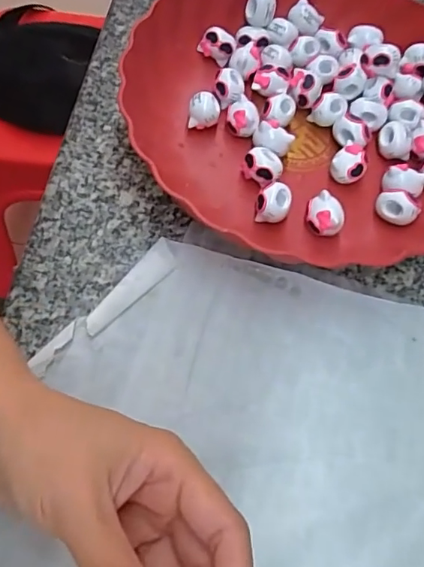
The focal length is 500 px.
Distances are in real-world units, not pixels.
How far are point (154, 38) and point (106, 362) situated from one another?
0.226m

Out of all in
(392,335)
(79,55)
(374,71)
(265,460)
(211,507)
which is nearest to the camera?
(211,507)

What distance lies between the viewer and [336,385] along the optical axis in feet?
0.961

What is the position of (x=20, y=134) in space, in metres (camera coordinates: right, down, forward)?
(-0.253, -0.197, 0.634)

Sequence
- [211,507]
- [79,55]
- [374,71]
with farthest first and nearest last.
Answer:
[79,55], [374,71], [211,507]

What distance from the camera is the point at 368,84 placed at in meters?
0.359

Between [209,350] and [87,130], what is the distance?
175mm

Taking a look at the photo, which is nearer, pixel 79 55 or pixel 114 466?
pixel 114 466

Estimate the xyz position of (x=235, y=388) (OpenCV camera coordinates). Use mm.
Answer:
(12, 55, 282)

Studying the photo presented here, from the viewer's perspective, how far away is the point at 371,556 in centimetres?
26.3

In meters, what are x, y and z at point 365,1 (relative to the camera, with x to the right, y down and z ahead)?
(0.116, -0.215, 0.367)

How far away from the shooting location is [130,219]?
31.7cm

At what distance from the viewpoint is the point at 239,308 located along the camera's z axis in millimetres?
300

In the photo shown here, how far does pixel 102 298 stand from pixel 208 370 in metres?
0.074

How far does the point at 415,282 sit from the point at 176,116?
19.3cm

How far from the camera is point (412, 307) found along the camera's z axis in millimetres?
313

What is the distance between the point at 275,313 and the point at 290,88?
6.52 inches

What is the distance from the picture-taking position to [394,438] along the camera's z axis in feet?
0.945

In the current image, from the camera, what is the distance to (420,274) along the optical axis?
1.081 ft

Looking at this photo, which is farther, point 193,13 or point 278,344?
point 193,13

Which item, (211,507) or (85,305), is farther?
(85,305)

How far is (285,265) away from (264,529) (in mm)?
139

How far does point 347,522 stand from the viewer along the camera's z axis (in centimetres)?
26.7
